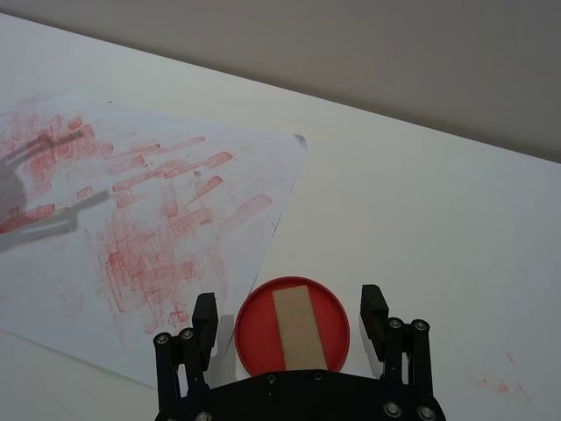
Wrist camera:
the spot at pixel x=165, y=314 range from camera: 0.211 m.
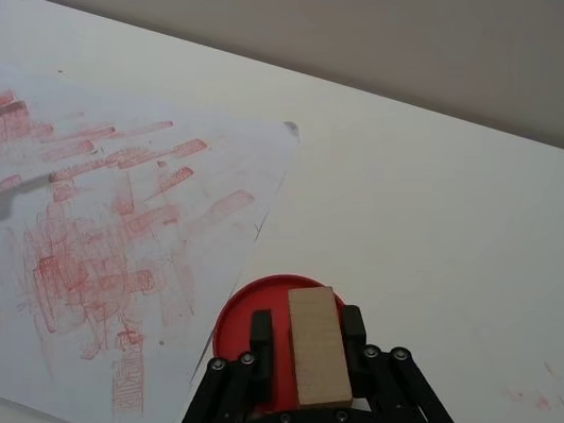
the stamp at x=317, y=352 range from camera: 0.153 m.
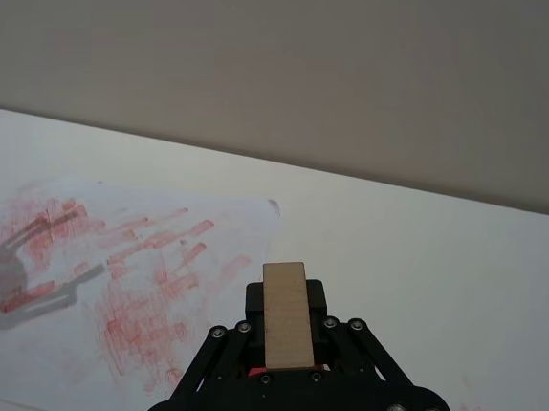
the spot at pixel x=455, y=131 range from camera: 0.315 m.
